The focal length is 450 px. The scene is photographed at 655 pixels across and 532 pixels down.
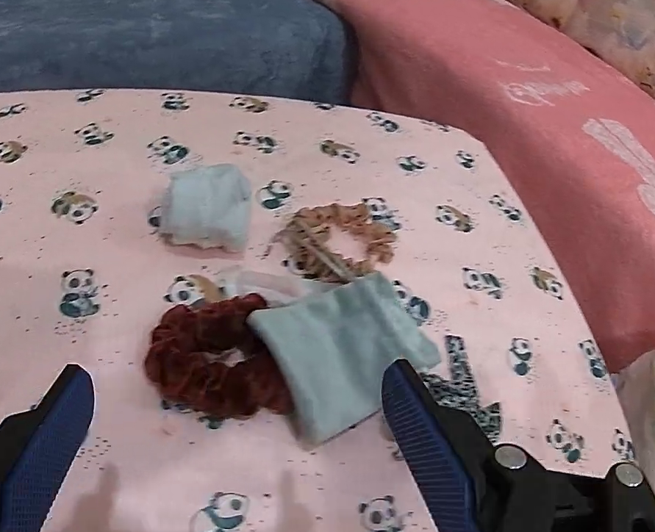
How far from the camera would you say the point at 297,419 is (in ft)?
0.748

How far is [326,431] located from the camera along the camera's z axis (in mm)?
217

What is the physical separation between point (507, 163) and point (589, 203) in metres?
0.119

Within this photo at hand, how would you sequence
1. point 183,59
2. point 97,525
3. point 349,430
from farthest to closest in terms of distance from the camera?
point 183,59 > point 349,430 > point 97,525

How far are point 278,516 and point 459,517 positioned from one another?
14.6cm

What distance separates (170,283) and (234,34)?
0.456m

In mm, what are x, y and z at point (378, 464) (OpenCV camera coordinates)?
(31, 105, 224)

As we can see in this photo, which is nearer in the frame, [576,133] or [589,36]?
[576,133]

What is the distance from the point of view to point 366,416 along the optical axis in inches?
9.18

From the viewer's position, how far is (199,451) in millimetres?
203

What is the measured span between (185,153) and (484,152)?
319mm

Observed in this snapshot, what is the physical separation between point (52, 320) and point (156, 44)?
1.365 ft

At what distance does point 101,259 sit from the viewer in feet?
0.832

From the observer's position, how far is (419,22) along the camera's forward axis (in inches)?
23.22

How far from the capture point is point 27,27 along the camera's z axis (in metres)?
0.423

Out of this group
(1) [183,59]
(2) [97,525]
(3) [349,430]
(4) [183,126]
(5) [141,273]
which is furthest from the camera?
(1) [183,59]

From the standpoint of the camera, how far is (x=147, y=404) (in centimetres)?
20.9

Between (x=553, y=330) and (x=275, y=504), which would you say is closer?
(x=275, y=504)

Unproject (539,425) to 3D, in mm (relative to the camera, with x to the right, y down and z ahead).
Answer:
(145, 105, 265)

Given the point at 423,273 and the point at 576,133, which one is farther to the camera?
the point at 576,133

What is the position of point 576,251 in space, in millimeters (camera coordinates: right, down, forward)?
(300, -14, 482)

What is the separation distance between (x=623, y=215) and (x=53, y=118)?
0.587 m

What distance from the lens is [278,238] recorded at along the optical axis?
303 millimetres
